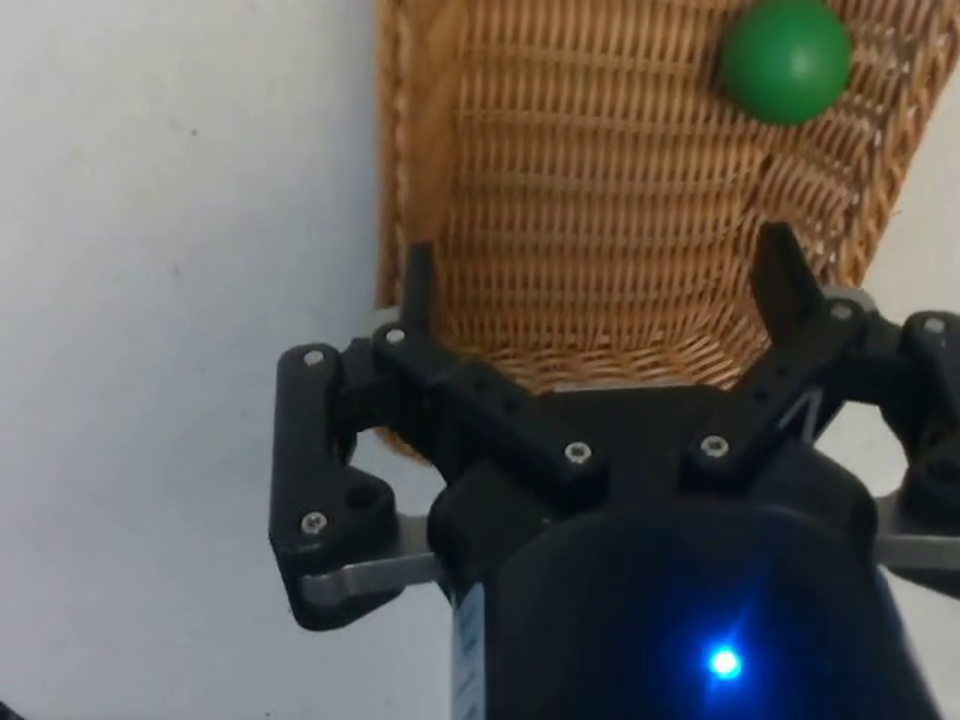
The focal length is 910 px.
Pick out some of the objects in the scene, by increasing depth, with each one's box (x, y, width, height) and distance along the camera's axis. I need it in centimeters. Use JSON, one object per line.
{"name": "green ball", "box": [720, 0, 132, 124], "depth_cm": 31.9}
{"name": "brown wicker basket", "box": [376, 0, 584, 392], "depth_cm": 38.0}

